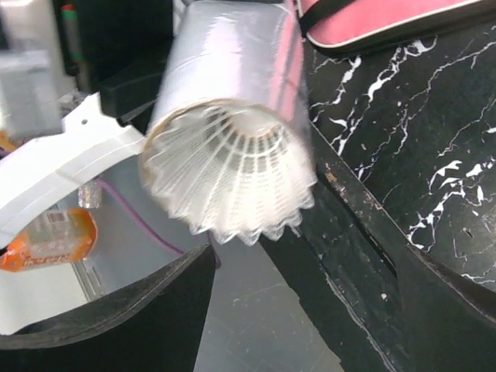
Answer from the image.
<question>How far is the white feather shuttlecock at [230, 172] beyond where the jaws currently end, along the gripper axis?</question>
<answer>3.8 cm</answer>
<question>State the lateral offset of the white feather shuttlecock at [230, 172] with respect to the gripper tips.</question>
<answer>left: 3.2 cm</answer>
